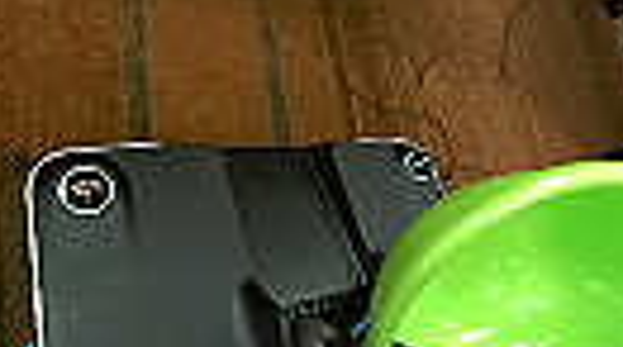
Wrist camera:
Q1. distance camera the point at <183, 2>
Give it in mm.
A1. 950 mm

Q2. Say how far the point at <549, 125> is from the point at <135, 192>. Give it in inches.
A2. 73.6 in

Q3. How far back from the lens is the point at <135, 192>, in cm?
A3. 48.7 cm

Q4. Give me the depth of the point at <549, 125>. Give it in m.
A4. 1.890 m

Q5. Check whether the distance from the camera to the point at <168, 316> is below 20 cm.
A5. no

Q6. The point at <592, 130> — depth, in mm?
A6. 2186 mm

